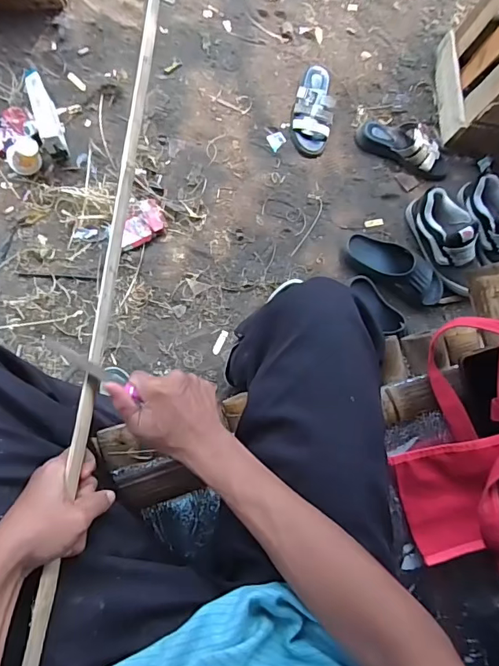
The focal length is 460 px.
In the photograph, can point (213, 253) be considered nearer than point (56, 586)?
No

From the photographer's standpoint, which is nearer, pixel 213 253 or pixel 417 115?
pixel 213 253

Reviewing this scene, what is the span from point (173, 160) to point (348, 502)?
0.937 m

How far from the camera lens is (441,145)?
1.180 metres

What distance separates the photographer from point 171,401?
1.514ft

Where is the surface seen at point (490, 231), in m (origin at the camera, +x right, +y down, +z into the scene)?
(0.575, -0.242, 1.099)

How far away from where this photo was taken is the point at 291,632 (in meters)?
0.399

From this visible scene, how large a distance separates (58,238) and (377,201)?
30.41 inches

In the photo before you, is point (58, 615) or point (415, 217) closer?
point (58, 615)

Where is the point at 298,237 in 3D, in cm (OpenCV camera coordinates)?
(11.9, -23.3, 111.8)

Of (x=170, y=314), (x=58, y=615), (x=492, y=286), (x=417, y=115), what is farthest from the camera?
(x=417, y=115)

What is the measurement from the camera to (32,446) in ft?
1.488

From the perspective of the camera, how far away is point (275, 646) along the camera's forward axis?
39.5cm

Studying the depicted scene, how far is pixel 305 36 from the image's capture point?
123.4cm

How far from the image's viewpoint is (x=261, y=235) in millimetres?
1111

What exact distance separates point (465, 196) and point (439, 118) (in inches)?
10.07

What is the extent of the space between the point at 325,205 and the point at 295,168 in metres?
0.122

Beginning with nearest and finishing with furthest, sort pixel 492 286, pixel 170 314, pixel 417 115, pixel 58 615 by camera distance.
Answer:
pixel 58 615, pixel 492 286, pixel 170 314, pixel 417 115

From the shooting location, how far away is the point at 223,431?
1.531 ft

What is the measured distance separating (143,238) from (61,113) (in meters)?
0.379

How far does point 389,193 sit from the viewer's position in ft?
3.804

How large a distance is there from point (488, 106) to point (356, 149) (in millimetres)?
305

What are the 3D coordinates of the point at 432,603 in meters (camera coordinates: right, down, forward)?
(0.217, 0.321, 0.548)
